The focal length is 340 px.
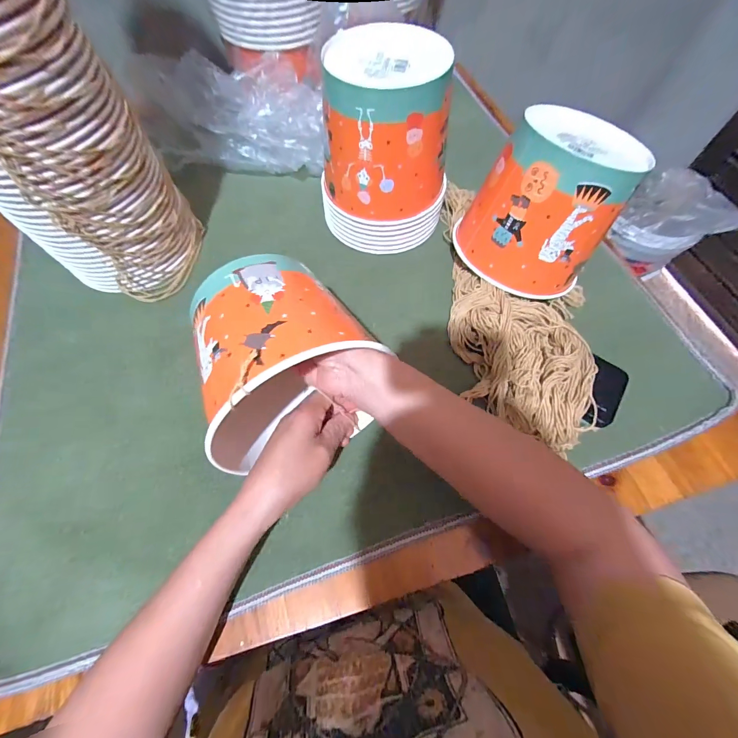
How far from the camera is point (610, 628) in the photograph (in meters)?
0.202

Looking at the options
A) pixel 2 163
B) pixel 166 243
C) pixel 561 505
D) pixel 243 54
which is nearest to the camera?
pixel 561 505

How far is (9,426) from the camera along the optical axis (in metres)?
0.350

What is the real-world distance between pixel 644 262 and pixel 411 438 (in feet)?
3.982

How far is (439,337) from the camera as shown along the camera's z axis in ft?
1.307

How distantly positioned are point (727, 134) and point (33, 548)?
1.900 metres

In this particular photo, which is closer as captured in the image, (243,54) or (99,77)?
(99,77)

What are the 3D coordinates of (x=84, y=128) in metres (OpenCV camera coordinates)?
(-0.253, -0.213, 0.298)

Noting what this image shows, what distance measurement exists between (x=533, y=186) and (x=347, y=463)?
12.72 inches

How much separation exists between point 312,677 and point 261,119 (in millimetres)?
609

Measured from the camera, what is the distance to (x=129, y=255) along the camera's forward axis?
389mm

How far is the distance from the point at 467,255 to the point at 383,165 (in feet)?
0.447

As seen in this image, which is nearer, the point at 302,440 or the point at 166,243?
the point at 302,440

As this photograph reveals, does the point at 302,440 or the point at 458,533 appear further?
the point at 458,533

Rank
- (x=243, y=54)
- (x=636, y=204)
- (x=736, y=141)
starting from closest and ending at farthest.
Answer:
(x=243, y=54)
(x=636, y=204)
(x=736, y=141)

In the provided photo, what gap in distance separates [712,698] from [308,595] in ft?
0.855

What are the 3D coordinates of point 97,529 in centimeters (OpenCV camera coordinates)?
(-24.9, 14.7, 30.8)

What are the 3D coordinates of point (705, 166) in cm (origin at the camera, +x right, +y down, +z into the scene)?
(116.0, -69.9, 116.0)

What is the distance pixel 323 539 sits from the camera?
0.315 meters

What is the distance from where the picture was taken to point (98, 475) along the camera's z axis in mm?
327

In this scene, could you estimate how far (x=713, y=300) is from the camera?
1.218 meters

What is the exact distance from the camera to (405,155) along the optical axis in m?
0.355

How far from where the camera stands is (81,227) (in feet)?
1.117
